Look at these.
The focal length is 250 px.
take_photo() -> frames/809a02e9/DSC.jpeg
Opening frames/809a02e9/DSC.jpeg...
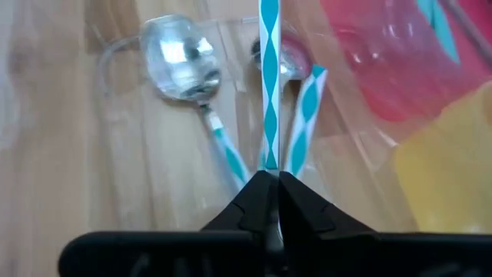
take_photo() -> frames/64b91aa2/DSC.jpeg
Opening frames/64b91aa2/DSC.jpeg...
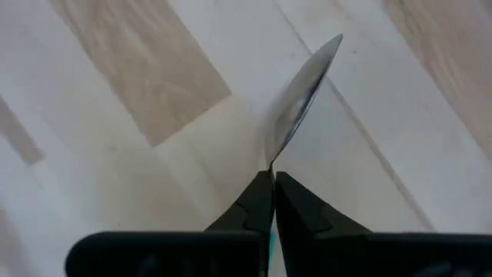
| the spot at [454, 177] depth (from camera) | 13.0 cm. |
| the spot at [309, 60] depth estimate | 12.7 cm. |
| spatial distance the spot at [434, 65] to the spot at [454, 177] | 6.1 cm. |
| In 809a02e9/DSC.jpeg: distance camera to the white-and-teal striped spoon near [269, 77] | 11.6 cm. |
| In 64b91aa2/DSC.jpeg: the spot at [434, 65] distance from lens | 13.2 cm. |
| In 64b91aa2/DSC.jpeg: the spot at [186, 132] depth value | 12.2 cm. |
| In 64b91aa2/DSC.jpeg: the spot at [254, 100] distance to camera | 12.5 cm. |
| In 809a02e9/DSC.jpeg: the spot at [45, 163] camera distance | 14.2 cm. |
